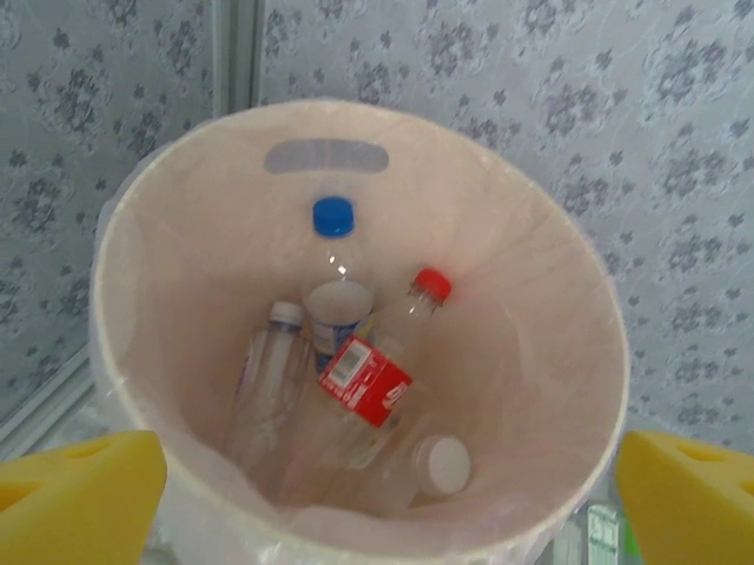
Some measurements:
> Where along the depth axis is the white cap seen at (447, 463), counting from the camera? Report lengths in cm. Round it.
33
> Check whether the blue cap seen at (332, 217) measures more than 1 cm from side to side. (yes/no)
Yes
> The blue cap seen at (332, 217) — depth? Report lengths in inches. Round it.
13
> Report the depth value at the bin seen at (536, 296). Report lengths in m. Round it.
0.31
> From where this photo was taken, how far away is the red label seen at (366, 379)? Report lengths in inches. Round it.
13
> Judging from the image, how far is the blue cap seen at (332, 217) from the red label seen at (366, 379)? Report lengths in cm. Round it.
12
